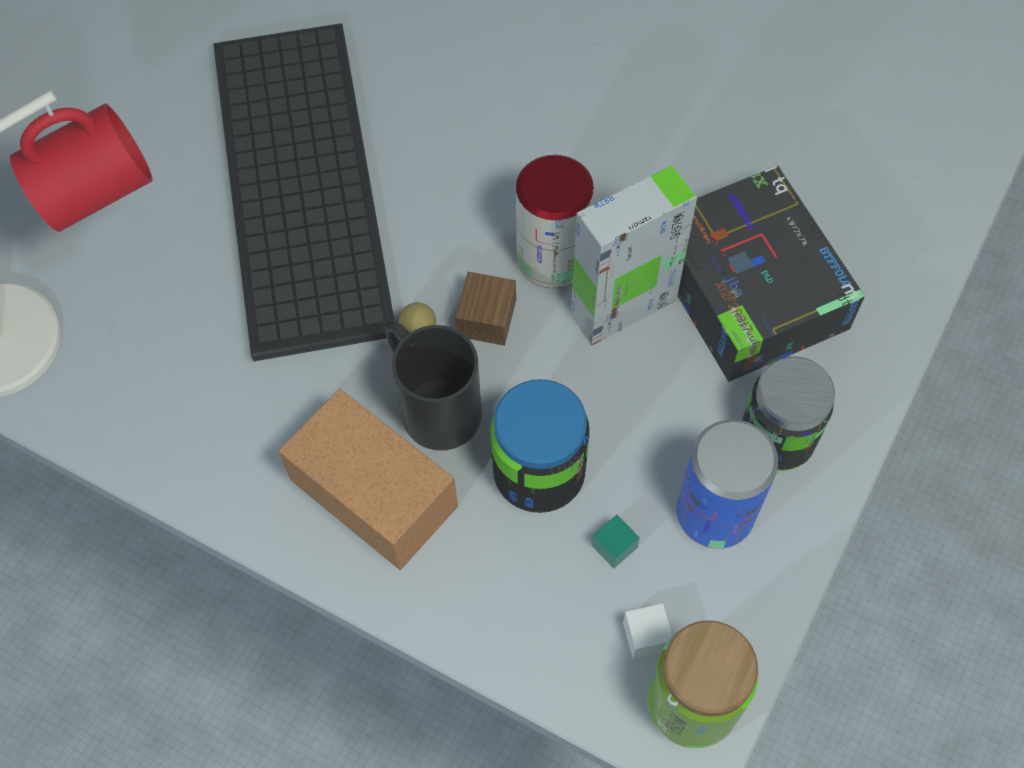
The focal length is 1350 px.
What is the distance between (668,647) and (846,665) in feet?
3.222

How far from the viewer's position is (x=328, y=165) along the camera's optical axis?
1273mm

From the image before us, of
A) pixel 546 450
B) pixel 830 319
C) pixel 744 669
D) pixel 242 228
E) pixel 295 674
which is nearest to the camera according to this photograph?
pixel 744 669

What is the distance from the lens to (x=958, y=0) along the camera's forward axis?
1.375 m

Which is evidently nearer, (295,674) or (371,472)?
(371,472)

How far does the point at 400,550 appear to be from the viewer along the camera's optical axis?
1081mm

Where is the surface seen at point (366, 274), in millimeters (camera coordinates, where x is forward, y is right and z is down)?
(1221, -132, -99)

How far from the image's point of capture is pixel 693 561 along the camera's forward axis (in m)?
1.117

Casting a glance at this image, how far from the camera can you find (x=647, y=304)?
1195 millimetres

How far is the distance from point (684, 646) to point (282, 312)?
0.478 m

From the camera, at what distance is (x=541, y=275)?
3.971ft

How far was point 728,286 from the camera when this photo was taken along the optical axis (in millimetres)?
1160

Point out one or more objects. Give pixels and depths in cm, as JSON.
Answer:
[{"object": "can", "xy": [726, 483], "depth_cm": 101.6}, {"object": "mug", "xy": [433, 376], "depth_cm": 118.1}]

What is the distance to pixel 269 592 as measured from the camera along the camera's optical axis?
191.5 centimetres

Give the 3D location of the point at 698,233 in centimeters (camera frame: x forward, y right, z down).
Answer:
(118.3, 16.4, -13.2)

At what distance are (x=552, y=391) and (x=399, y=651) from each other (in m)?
0.246

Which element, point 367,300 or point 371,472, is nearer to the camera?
point 371,472

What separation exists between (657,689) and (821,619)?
37.92 inches
